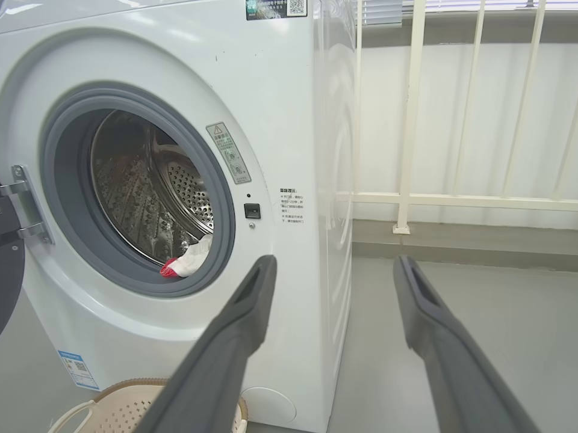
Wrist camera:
Query: I need the depth offset of pixel 422,246 relative to pixel 418,377, please. In m, please.
Result: Just about 0.411 m.
Query: Range to pixel 508,213, in m?
Result: That's 1.091 m.
Query: From the camera, how far is pixel 369,323, in m?
Result: Roughly 0.784 m.
